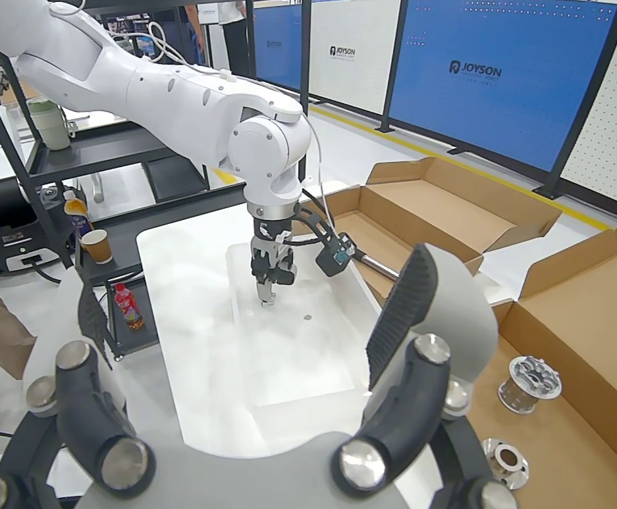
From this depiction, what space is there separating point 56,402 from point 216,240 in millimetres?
611

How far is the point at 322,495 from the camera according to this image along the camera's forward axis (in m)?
0.058

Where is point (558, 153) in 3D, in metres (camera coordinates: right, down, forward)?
(1.479, -0.594, 2.003)

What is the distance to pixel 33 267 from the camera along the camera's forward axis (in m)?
1.466

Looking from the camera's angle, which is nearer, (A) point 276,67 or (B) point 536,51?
(B) point 536,51

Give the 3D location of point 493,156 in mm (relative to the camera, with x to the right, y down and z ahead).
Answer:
(1271, -674, 2319)

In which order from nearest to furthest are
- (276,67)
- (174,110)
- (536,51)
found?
(174,110), (536,51), (276,67)

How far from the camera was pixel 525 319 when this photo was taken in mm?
496

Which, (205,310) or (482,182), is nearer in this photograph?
(205,310)

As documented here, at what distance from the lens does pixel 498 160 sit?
7.562ft

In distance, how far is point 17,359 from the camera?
95.0 centimetres

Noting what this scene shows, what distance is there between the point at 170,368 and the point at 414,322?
0.446 metres

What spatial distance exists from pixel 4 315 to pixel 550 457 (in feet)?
4.455

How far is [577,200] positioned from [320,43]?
277.6cm

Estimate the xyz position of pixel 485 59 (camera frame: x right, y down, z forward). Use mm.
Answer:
(1177, -1285, 2128)

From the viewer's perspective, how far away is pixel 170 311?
518 mm

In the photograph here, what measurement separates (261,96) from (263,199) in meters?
0.126

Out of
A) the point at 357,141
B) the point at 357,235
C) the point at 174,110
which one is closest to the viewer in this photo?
the point at 174,110

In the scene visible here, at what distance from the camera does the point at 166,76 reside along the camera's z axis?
1.053 feet

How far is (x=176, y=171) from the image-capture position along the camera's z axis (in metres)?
2.112

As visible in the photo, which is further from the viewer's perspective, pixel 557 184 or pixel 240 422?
pixel 557 184

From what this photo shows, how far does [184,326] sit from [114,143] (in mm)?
721

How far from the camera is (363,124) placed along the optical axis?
3.228 meters
